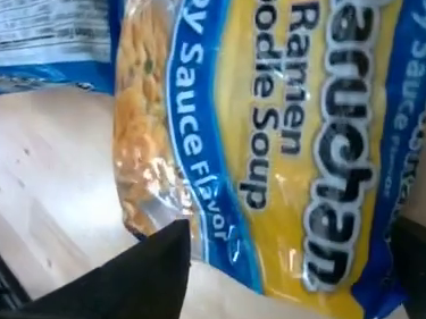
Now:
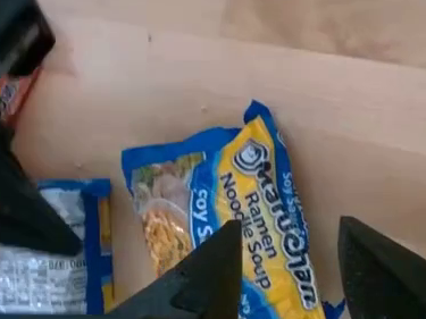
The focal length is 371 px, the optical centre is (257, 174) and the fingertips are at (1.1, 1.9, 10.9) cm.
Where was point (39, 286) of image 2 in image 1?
[39, 8]
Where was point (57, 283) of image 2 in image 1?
out of view
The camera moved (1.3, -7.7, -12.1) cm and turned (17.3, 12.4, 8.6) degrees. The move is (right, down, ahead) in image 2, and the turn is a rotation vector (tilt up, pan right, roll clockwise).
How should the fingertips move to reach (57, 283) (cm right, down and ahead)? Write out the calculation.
In image 1: out of view, so can't triangulate
Estimated depth ≈ 25.4 cm
Right of the camera ≈ -13.9 cm
Down from the camera ≈ 7.5 cm
Offset = (right, down, depth) − fingertips = (-13.9, 7.5, 25.4) − (1.1, 1.9, 10.9) = (-15.0, 5.6, 14.5) cm
Between the fingers? no
